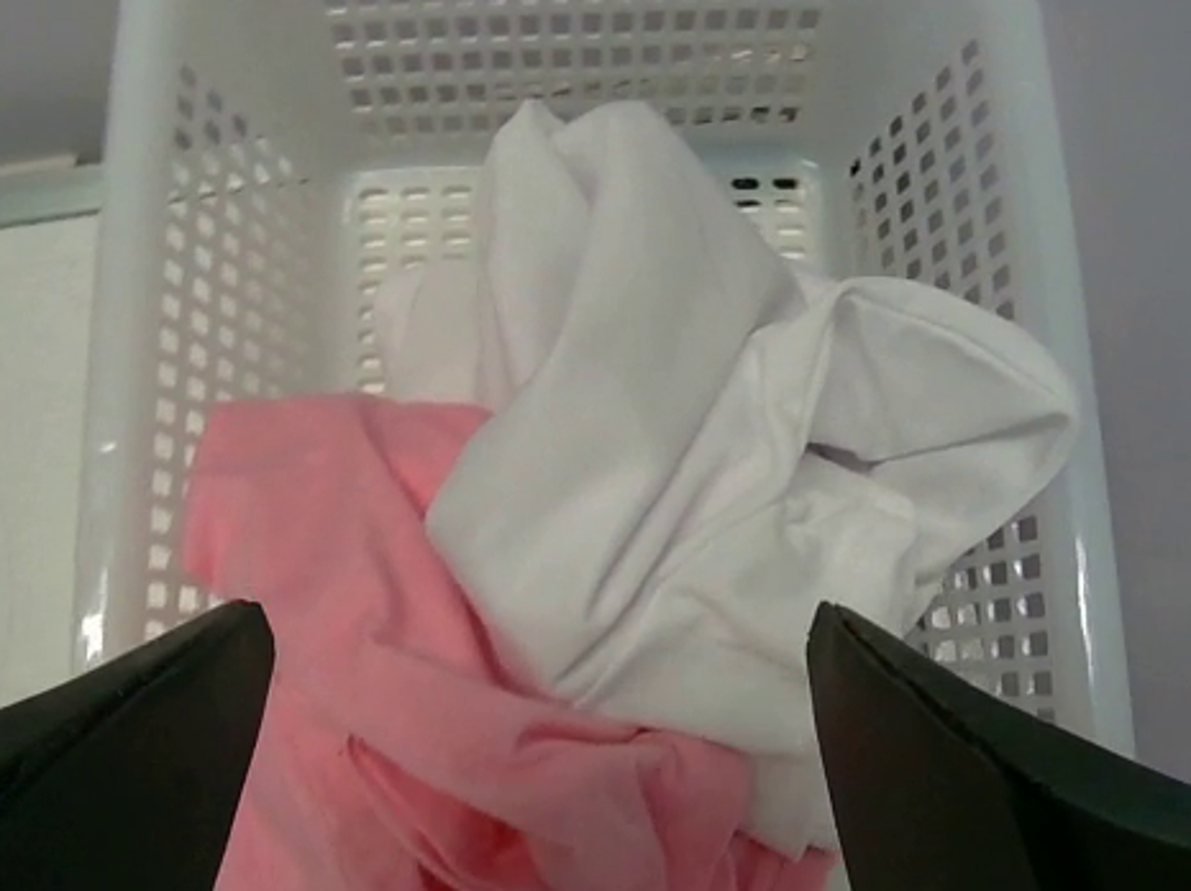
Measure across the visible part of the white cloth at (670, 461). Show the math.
Physical span ≈ 13.0 cm
Opposite edges: (540, 681), (786, 267)
Span in the image = √((786 − 540)² + (681 − 267)²) = 482 px
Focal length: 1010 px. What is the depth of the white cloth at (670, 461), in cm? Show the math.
Distance from the camera = focal length × physical span / span in the image = 1010 × 13.0 / 482 = 27.2 cm
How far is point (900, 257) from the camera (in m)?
0.343
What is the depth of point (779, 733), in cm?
26.0
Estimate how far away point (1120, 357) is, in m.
0.364
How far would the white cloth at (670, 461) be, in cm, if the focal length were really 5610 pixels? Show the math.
Distance from the camera = focal length × physical span / span in the image = 5610 × 13.0 / 482 = 151.3 cm
